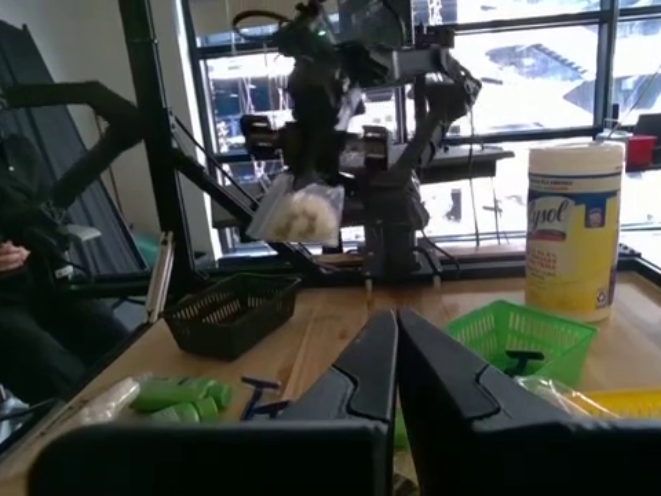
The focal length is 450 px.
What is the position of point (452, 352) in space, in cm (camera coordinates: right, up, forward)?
(2.2, -1.9, 7.9)

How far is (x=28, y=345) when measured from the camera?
4.114 feet

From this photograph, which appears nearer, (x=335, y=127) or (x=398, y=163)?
(x=335, y=127)

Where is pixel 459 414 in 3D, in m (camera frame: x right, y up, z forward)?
(0.018, -0.023, 0.060)

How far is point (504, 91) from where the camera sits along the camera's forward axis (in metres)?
3.305

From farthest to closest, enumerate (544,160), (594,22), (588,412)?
(594,22) → (544,160) → (588,412)

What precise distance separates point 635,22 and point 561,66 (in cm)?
57.3

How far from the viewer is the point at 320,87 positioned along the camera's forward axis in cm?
49.0

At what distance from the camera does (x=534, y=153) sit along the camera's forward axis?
520 millimetres

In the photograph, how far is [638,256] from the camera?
672 millimetres

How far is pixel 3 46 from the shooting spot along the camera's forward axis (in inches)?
97.78

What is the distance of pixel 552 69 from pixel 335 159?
11.151ft

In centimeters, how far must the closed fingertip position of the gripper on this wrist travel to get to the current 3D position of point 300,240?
40.4

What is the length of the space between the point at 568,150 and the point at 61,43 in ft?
11.768

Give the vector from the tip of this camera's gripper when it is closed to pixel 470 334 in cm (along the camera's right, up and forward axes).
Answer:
(12.9, -7.1, 34.8)

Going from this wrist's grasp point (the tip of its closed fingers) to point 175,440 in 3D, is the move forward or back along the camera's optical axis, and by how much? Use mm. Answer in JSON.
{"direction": "back", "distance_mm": 73}

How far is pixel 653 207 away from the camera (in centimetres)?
310.3

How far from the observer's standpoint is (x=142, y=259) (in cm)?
348.8

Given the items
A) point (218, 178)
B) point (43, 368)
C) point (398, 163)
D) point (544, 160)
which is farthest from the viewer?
point (43, 368)

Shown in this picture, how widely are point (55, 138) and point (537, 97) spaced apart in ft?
10.856

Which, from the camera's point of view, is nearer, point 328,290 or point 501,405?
point 501,405

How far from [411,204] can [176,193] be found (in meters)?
0.369

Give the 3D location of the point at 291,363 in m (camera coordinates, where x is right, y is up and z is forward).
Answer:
(-0.044, -0.132, 0.515)

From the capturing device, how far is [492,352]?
473 mm

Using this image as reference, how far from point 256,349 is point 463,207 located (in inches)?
103.93

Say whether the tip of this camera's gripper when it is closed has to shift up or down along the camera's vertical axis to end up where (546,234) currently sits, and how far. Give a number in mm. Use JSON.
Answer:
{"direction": "up", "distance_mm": 34}
